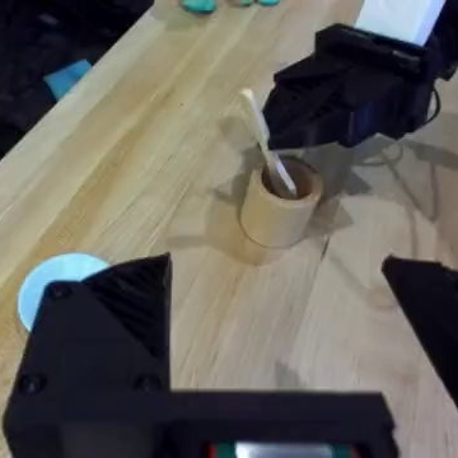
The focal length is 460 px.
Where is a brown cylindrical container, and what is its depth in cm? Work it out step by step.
Pixel: (275, 216)
Opposite edges: (248, 188), (310, 215)
Span in the image = √((310 - 248)² + (215 - 188)²) = 68 px
Actual span ≈ 5.5 cm
Depth = focal length · actual span / span in the image = 460 · 5.5 / 68 = 37.2 cm
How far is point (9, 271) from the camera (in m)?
0.383
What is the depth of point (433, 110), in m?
0.538
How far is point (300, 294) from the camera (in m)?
0.384
